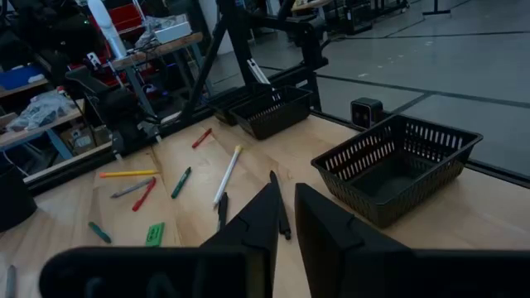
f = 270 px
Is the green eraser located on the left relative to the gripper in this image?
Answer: yes
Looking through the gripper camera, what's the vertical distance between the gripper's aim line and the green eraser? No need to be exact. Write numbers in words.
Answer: eighteen centimetres down
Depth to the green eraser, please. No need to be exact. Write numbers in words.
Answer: thirty-six centimetres
